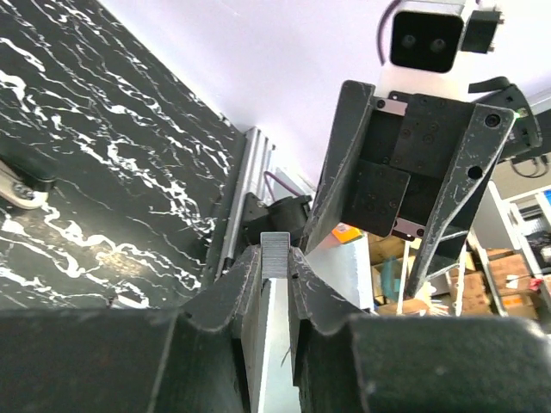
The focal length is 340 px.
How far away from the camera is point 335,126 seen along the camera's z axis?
0.22 meters

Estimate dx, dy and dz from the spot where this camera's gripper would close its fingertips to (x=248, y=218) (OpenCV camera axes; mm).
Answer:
(-54, -3, 514)

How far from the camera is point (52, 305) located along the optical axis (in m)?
0.36

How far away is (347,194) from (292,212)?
1.097 feet

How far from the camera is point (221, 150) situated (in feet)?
2.31

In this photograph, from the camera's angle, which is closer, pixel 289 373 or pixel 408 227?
pixel 408 227

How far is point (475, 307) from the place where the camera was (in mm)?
2857

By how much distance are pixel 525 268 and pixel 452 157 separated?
338.4 centimetres

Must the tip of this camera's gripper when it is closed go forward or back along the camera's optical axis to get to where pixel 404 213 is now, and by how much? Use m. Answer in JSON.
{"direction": "forward", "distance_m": 0.096}

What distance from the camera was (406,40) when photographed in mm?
216

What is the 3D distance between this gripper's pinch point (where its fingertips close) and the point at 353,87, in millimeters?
135

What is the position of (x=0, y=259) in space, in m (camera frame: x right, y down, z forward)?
(-0.282, 0.051, 0.338)

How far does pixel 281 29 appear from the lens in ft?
2.15

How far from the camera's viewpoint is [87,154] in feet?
1.49

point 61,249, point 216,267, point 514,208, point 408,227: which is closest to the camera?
point 408,227

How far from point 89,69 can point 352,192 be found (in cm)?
47.6

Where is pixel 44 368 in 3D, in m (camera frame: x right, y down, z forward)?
(-0.021, 0.014, 0.030)

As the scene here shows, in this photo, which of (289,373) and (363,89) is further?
(289,373)

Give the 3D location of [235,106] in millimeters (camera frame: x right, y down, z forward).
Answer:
(-98, -246, 798)

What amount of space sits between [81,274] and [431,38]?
0.42 meters

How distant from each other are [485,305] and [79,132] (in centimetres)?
326.0

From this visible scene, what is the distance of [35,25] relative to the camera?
463mm

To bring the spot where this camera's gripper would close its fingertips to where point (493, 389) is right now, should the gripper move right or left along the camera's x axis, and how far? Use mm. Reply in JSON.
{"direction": "right", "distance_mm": 21}

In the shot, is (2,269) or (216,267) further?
(216,267)

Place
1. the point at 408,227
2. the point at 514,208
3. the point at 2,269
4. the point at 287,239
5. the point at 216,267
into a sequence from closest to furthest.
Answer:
1. the point at 287,239
2. the point at 408,227
3. the point at 2,269
4. the point at 216,267
5. the point at 514,208

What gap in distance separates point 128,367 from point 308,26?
0.72 meters

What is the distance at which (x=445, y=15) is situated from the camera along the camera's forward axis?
0.20 metres
